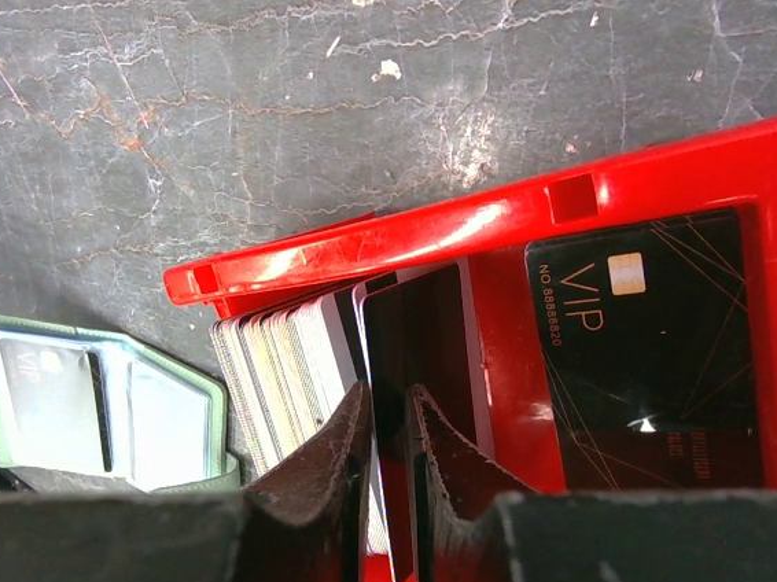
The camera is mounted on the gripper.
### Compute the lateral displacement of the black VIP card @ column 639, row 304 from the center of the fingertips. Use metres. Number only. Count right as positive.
0.068

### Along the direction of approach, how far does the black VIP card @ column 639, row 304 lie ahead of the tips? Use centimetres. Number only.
1.5

